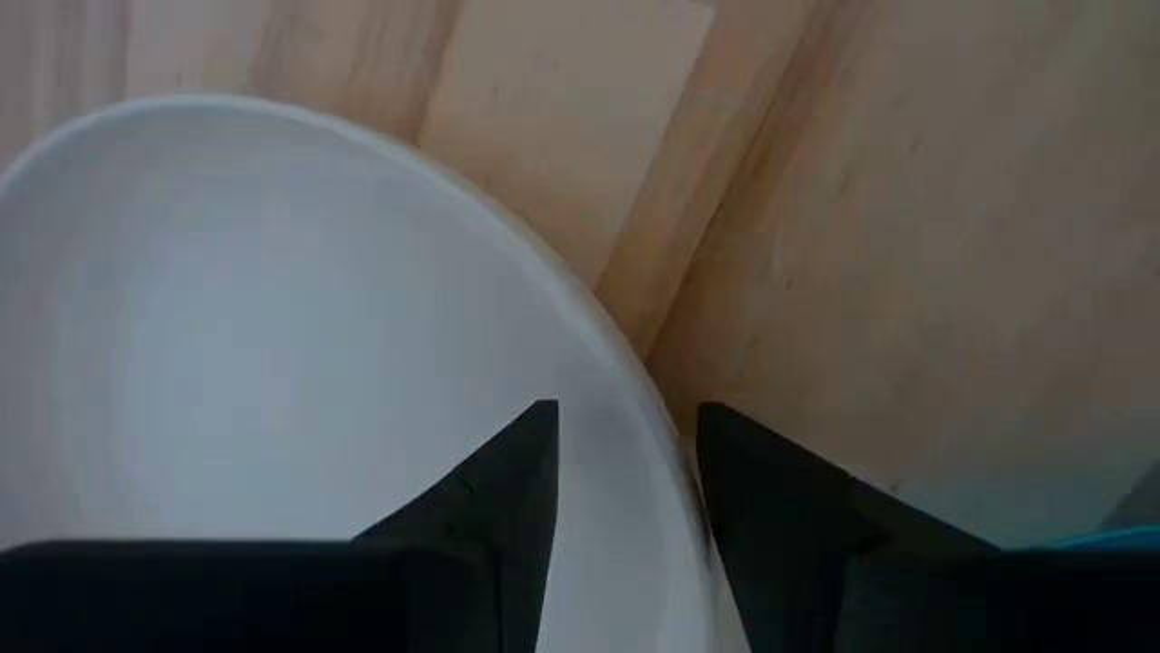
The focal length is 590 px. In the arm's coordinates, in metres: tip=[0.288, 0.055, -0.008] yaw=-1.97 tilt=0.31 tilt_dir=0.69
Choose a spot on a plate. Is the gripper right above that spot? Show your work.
Plate: at (238, 327)
Where the gripper would land: (638, 434)
Offset right in the picture ≈ -0.089 m
Offset up in the picture ≈ 0.017 m
Picture right, in the arm's axes = (cos(yaw), sin(yaw)) = (cos(-1.97), sin(-1.97)) = (-0.389, -0.921)
Picture up, in the arm's axes = (-sin(yaw), cos(yaw)) = (0.921, -0.389)
Move = offset right × picture right + offset up × picture up = -0.089 × (-0.389, -0.921) + 0.017 × (0.921, -0.389) = (0.050, 0.075) m
Target = tip + move = (0.288, 0.055) + (0.050, 0.075) = (0.338, 0.130) m
Distance to move = √(0.050² + 0.075²) = 0.090 m
Lined up (within 0.02 m)? 0.090 ≥ 0.02, so no
